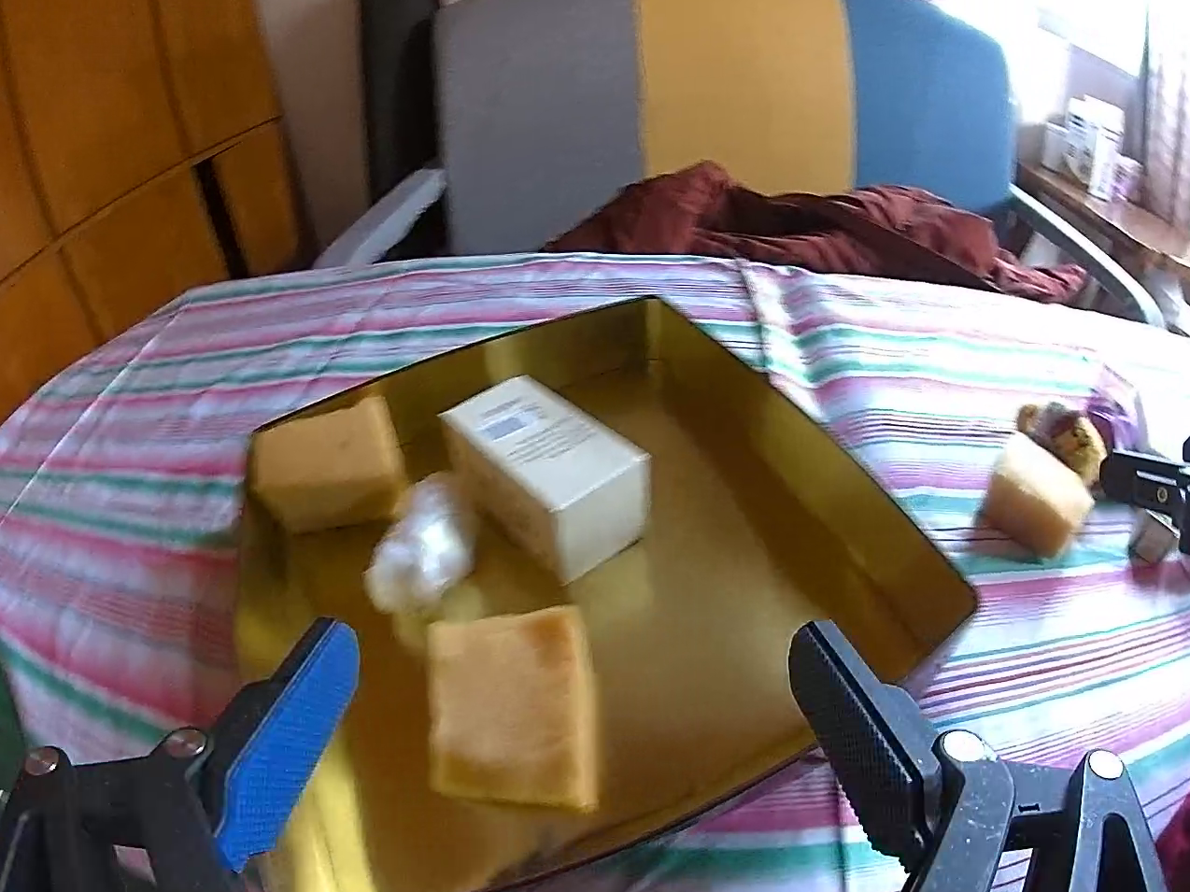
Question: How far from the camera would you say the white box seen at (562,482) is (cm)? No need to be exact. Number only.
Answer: 25

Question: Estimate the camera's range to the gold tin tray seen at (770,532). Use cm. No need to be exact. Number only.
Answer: 28

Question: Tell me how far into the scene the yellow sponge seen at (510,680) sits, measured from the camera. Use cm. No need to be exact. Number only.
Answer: 20

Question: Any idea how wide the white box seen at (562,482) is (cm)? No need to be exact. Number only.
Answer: 7

